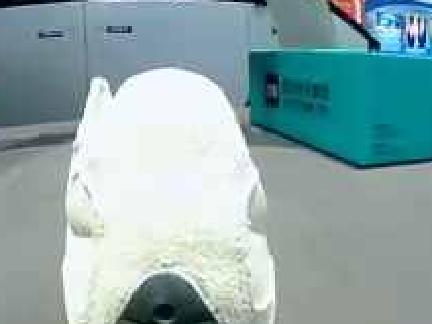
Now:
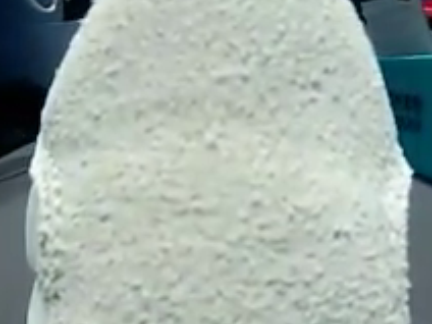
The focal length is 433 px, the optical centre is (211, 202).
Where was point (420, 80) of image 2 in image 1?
[327, 71]
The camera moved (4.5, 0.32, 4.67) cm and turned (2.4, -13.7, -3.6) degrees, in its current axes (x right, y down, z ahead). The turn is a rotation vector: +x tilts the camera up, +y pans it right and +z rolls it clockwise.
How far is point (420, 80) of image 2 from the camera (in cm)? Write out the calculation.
Match in image 1: (327, 71)
Lens distortion: too large to triangulate
Estimated depth ~ 44.1 cm
